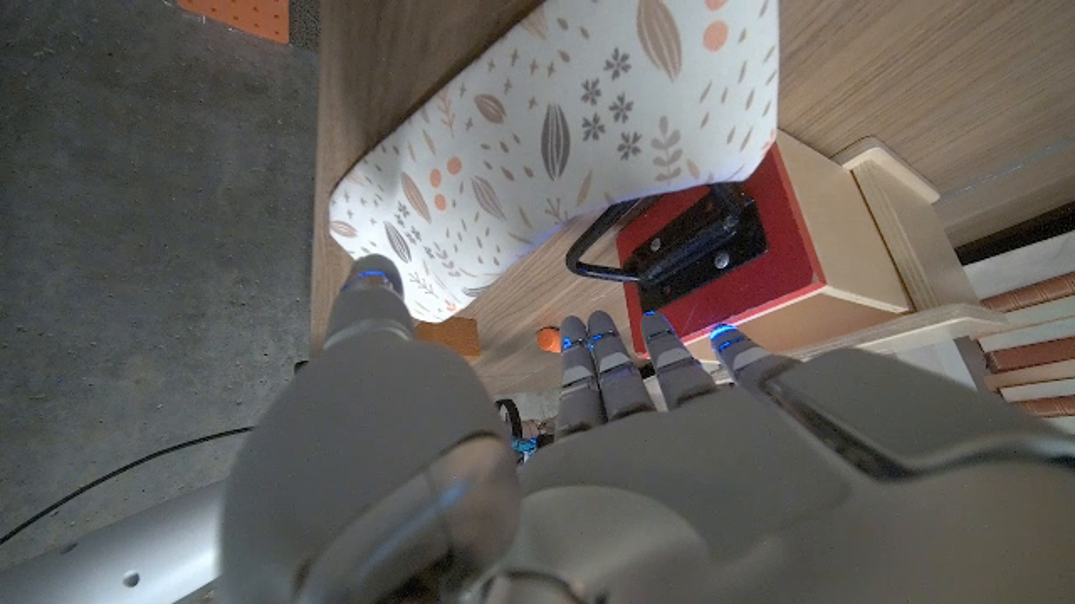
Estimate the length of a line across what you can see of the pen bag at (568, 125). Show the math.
Actual size: about 19.1 cm
Edges: (333, 236), (778, 27)
Size in pixels = sqrt((778 - 333)^2 + (236 - 27)^2) = 492 px
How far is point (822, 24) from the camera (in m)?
0.15
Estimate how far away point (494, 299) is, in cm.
35.9
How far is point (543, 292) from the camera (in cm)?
36.5
